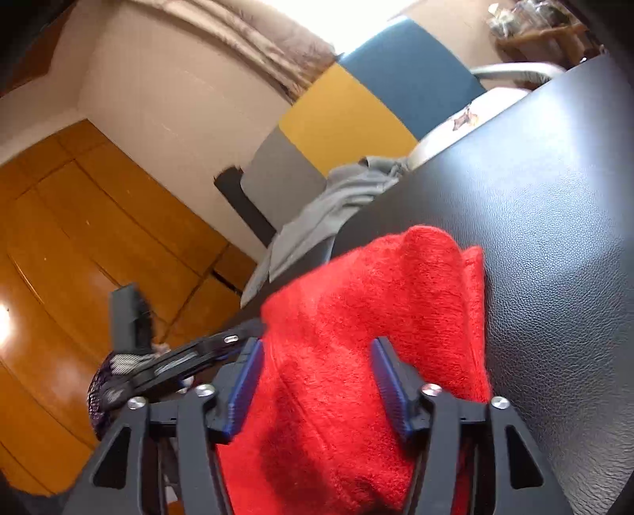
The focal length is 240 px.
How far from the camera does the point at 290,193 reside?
3.364 ft

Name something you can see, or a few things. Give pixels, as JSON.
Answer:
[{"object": "counter", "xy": [555, 238]}, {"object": "red garment", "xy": [368, 329]}, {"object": "wooden wardrobe", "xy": [78, 238]}]

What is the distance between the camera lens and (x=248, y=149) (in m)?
1.165

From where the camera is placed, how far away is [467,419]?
0.062m

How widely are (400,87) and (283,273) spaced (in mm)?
759

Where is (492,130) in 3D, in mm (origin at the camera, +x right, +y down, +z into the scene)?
(266, -223, 246)

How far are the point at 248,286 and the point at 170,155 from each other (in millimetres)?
1136

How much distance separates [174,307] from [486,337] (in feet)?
4.310

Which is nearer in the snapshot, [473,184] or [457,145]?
[473,184]

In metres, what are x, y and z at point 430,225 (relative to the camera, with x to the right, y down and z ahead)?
(0.130, -0.060, 0.254)

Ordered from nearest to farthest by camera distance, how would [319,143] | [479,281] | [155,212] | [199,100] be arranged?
[479,281] < [319,143] < [199,100] < [155,212]

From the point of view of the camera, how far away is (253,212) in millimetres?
1219

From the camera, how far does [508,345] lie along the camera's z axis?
0.112 metres

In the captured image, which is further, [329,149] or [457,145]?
[329,149]

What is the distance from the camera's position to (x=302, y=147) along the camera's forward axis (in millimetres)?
884

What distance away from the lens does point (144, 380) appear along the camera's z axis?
14.3 cm

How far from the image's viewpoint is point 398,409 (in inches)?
2.94

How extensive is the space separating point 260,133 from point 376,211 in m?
1.031
